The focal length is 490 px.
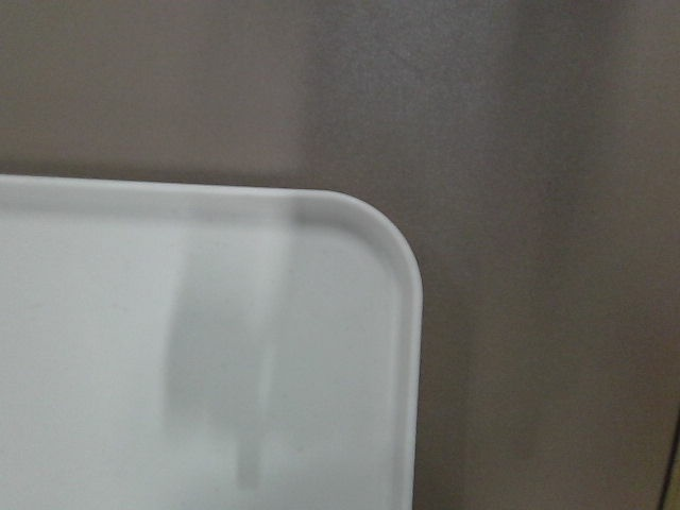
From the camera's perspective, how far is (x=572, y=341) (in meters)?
0.17

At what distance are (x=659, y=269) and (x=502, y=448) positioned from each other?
0.08 metres

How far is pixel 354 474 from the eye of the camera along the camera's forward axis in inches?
6.64

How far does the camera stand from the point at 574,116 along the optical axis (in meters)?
0.17

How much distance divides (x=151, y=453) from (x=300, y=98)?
5.35 inches

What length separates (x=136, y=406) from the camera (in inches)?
6.79

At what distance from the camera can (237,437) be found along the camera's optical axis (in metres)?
0.17

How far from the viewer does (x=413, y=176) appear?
0.571 feet

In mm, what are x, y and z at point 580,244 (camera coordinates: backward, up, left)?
(-171, 3, -83)

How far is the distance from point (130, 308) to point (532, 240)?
144mm

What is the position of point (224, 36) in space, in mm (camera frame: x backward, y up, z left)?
(-179, 79, 42)

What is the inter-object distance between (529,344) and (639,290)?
0.04 m

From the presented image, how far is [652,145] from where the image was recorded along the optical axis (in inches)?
6.72

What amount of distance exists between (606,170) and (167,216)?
15.5 cm

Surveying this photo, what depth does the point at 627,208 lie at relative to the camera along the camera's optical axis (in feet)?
0.56

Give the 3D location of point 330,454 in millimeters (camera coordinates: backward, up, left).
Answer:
(-169, -69, 4)

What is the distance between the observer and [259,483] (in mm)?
170

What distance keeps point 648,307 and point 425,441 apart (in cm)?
9.0
